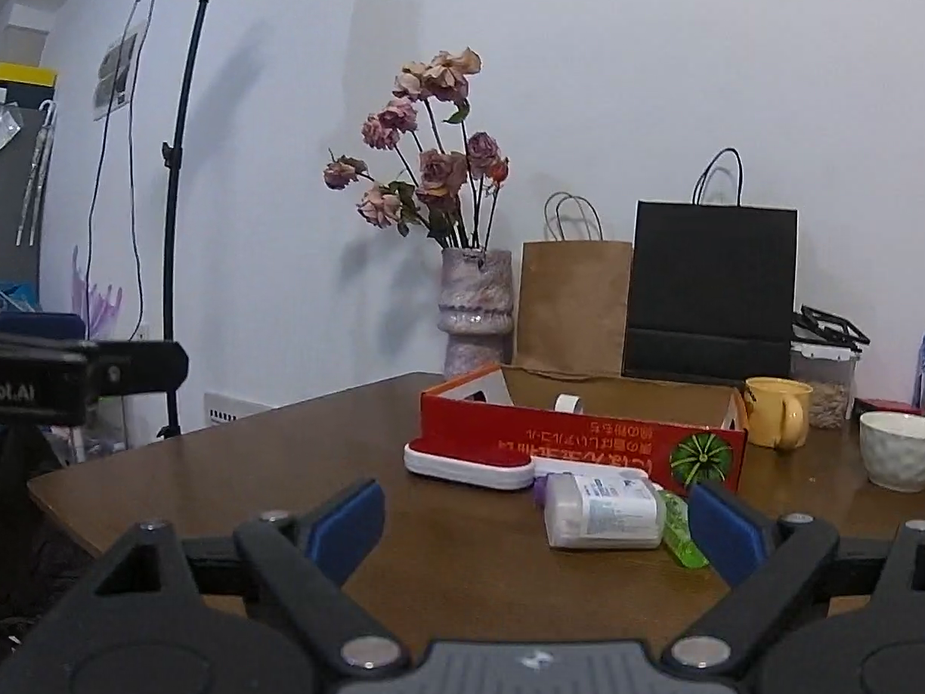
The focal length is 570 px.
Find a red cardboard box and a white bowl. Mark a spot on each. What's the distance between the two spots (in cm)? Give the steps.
Red cardboard box: at (682, 431), depth ≈ 50.5 cm
White bowl: at (904, 451), depth ≈ 49.0 cm
Offset across the image ≈ 25.0 cm
Depth offset = 50.5 - 49.0 = 1.5 cm
Distance = sqrt(offset across the image^2 + depth offset^2) = sqrt(25.0^2 + 1.5^2) = 25.0 cm
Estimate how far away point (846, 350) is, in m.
0.747
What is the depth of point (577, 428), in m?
0.533
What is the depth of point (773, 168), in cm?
85.7
